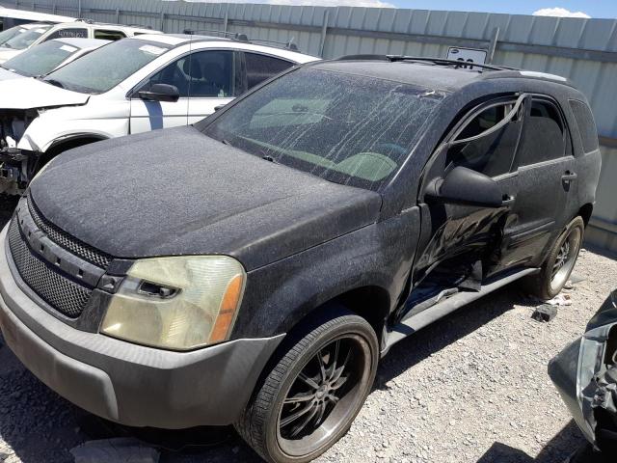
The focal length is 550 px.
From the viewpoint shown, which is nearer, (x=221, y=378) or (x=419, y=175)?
(x=221, y=378)

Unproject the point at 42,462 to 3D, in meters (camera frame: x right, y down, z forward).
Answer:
(-1.21, 1.05, 2.52)

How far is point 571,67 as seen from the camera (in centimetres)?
696

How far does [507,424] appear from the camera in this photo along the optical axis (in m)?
3.23

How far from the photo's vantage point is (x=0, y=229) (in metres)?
4.86

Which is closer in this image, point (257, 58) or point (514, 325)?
point (514, 325)

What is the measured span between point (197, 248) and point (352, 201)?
32.1 inches

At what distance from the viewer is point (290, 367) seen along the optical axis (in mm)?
2361

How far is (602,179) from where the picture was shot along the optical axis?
6.77 meters

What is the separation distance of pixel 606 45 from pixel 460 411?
5.35 meters

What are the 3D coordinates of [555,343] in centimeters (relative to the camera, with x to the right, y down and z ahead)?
(188, 85, 421)

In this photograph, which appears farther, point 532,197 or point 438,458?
point 532,197

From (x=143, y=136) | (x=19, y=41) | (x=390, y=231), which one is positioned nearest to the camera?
(x=390, y=231)

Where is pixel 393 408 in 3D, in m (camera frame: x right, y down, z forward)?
(0.49, 1.02, 3.20)

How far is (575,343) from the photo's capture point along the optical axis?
2.40m

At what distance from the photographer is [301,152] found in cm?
314

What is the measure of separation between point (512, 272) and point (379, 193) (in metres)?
1.96

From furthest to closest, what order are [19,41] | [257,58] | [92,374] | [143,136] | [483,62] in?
[19,41]
[483,62]
[257,58]
[143,136]
[92,374]

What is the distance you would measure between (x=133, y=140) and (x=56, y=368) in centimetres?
174

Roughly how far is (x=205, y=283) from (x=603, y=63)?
641 centimetres

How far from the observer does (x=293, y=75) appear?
12.8ft

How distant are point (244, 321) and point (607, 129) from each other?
6.21 m

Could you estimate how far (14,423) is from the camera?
107 inches
